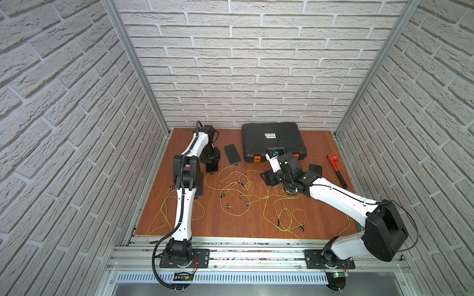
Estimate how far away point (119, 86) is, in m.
0.792
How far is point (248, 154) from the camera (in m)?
1.029
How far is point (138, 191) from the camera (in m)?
0.949
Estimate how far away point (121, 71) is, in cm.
80.5
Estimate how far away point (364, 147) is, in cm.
99.8
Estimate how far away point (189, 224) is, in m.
0.689
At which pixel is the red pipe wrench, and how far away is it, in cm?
(333, 158), 107.7 cm
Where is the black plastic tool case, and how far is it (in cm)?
(286, 137), 111.0 cm
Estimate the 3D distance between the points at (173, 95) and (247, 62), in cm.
47.7
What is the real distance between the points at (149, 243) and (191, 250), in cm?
26.1
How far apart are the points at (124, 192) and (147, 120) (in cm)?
42.0
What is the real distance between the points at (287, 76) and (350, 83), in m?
0.362
